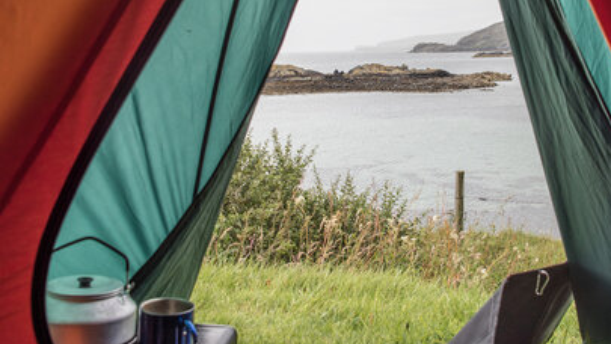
### Camera-to-kettle lid at column 85, row 287 range? [feet]
About 4.9 feet

### Tell me the distance from the viewpoint to the kettle handle at column 103, row 245. [feet]
About 5.3 feet

### Can you tell me which is farther away, the surface at column 23, row 23 or the surface at column 595, row 88?
The surface at column 595, row 88

### how far between the surface at column 104, row 11 and the kettle lid at column 85, row 287
[feet]
About 1.5 feet

